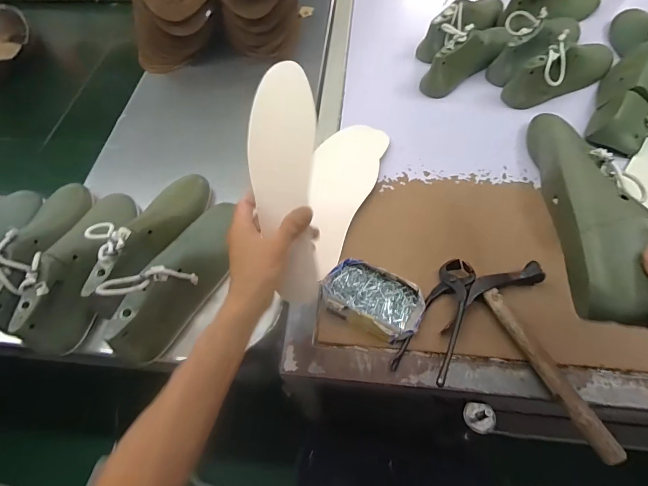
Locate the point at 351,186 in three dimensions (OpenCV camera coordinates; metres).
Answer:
(0.043, -0.088, 0.571)

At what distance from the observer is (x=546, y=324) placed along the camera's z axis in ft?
1.586

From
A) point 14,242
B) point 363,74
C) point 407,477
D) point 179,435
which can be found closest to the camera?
point 179,435

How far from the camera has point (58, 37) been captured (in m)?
1.115

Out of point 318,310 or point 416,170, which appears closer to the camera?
point 318,310

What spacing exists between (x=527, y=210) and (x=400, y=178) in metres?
0.197

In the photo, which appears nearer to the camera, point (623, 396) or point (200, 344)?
point (200, 344)

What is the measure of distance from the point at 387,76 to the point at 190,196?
18.81 inches

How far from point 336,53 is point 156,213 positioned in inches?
21.48

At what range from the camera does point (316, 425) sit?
66.6 centimetres

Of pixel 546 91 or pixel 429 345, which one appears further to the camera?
pixel 546 91

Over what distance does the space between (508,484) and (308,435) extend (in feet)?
1.393

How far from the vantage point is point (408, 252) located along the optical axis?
52.5cm

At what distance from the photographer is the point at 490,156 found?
24.71 inches

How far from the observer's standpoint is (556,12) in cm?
77.6

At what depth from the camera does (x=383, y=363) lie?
45.3 cm

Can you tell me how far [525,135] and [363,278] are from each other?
1.318 feet

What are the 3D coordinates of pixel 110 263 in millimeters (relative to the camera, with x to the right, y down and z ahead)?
(-269, 25, 455)

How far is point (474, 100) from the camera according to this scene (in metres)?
0.705

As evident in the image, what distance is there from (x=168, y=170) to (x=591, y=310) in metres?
0.629

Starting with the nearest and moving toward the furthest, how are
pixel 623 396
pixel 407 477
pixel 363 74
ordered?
pixel 623 396, pixel 407 477, pixel 363 74

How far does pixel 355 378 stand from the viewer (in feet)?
1.462

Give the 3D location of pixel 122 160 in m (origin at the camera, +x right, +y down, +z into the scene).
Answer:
(-0.352, -0.144, 0.632)
